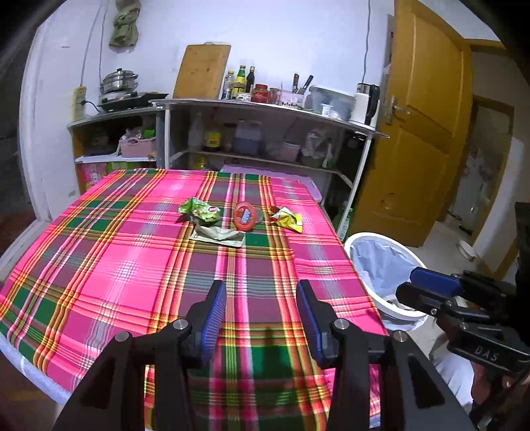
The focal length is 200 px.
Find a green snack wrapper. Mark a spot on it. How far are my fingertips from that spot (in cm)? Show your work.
Where the fingertips would meet: pixel (262, 284), depth ≈ 13.1 cm
Green snack wrapper: pixel (195, 207), depth ≈ 31.2 cm
Ahead = object depth − fingertip depth = 31.2 − 13.1 = 18.1 cm
Right of the fingertips ≈ -10.6 cm
Down from the fingertips ≈ -7.4 cm
Total distance = √(ahead² + right² + down²) = √(18.1² + (-10.6)² + (-7.4)²) = 22.2 cm
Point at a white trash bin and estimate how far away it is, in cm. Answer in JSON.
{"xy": [383, 264], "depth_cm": 45.2}
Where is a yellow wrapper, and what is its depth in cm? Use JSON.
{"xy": [286, 219], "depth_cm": 35.1}
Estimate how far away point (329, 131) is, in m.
1.196
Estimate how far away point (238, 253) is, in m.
0.289
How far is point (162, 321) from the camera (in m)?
0.180
